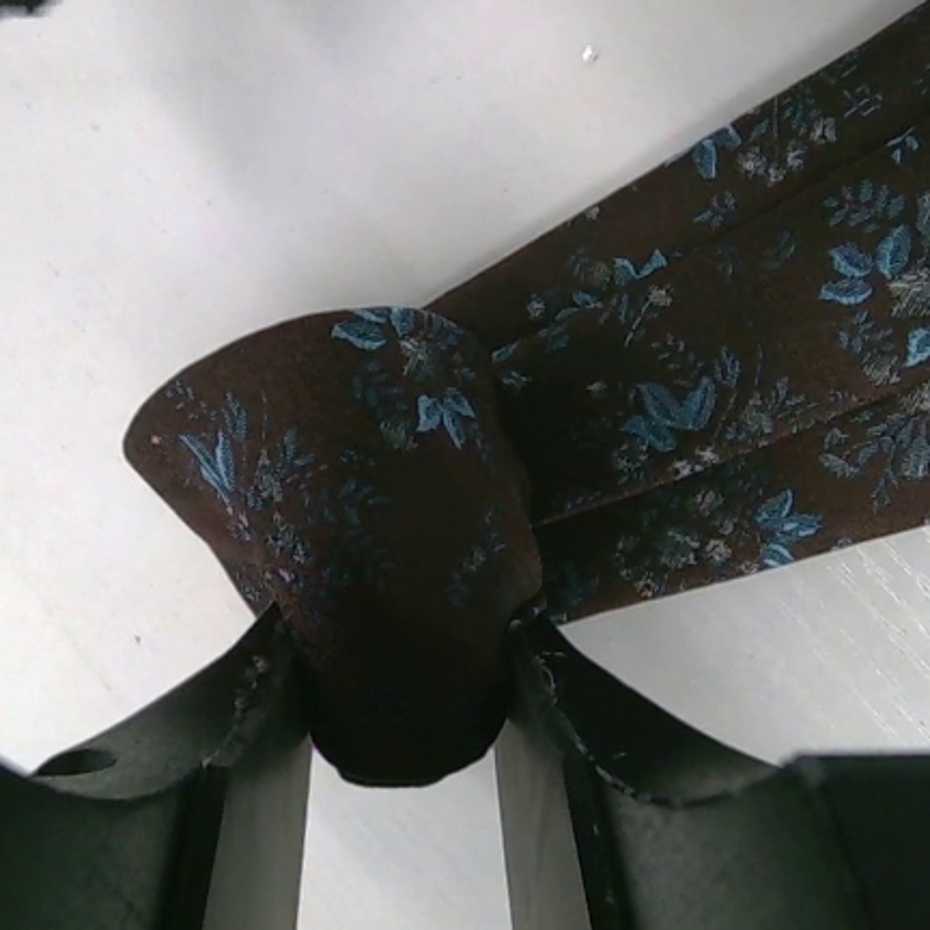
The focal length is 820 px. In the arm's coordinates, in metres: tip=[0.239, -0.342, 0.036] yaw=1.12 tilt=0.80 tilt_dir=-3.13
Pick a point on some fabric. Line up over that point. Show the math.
Fabric: pixel (812, 341)
Going straight down, the gripper lands at: (445, 588)
Error right in the picture ≈ 0.064 m
Error up in the picture ≈ 0.049 m
Picture right, in the arm's axes = (cos(yaw), sin(yaw)) = (cos(1.12), sin(1.12)) = (0.436, 0.900)
Picture up, in the arm's axes = (-sin(yaw), cos(yaw)) = (-0.900, 0.436)
Move = error right × picture right + error up × picture up = 0.064 × (0.436, 0.900) + 0.049 × (-0.900, 0.436) = (-0.016, 0.079) m
Goal = tip + move = (0.239, -0.342) + (-0.016, 0.079) = (0.223, -0.263) m
Distance to move = √((-0.016)² + 0.079²) = 0.081 m
Already lined up (within 0.02 m)? 0.081 ≥ 0.02, so no
